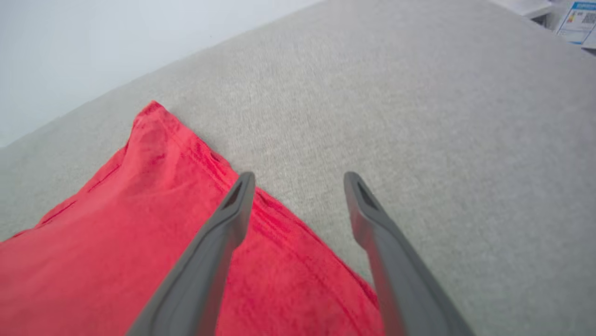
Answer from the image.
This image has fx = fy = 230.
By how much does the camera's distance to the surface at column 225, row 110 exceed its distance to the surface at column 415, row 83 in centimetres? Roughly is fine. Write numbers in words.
five centimetres
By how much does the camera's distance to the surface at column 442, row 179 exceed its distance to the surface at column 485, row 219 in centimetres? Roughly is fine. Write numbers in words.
two centimetres
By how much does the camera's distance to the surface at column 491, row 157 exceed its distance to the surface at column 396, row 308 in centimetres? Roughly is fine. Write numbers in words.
ten centimetres
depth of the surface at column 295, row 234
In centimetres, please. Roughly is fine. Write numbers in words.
sixteen centimetres
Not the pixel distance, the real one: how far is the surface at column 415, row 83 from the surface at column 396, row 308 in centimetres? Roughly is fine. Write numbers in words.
twenty-two centimetres
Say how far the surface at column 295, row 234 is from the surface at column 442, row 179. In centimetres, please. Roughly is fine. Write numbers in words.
eleven centimetres
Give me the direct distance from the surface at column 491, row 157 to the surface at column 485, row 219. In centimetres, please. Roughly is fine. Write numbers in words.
five centimetres
